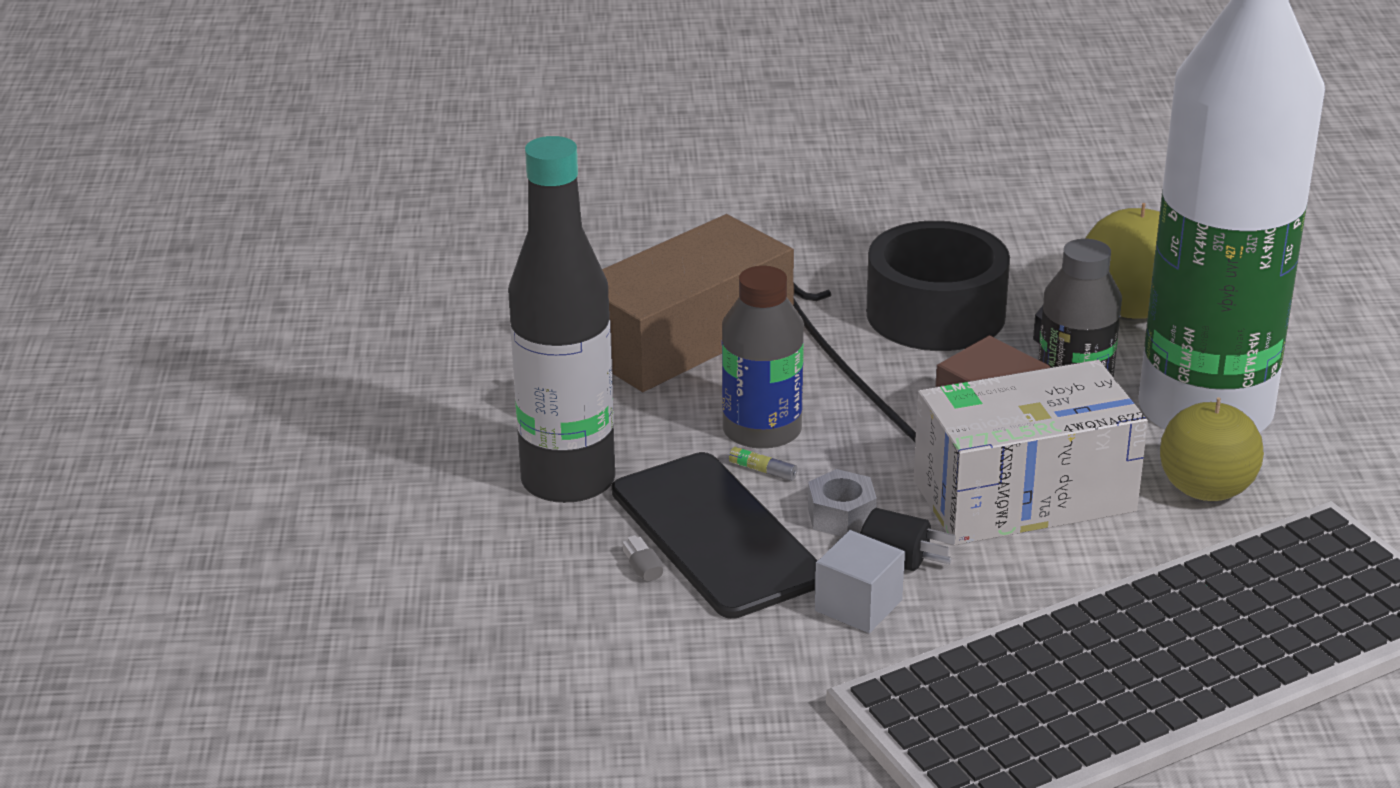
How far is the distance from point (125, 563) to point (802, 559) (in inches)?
15.98

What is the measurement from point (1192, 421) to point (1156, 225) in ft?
0.70

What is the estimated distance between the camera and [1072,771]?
1.18 m

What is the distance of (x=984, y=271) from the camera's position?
158.8 cm

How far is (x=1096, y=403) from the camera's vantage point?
4.491ft

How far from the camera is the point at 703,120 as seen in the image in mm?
1845

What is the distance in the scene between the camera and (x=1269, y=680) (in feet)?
4.05

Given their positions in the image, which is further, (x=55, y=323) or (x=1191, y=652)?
(x=55, y=323)

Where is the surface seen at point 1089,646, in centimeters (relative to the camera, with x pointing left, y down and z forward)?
(-21.7, 14.0, 125.9)

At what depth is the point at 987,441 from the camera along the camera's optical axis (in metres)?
1.34

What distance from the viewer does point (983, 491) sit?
1.35 metres

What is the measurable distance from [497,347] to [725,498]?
0.805 ft

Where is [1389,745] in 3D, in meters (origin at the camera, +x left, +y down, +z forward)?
(-0.370, 0.188, 1.214)

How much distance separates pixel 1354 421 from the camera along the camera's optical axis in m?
1.47

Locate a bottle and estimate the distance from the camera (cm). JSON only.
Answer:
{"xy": [1081, 308], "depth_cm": 144.0}

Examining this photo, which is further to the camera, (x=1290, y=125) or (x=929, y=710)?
(x=1290, y=125)

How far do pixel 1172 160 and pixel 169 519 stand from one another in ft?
2.14

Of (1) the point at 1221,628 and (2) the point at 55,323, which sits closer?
(1) the point at 1221,628
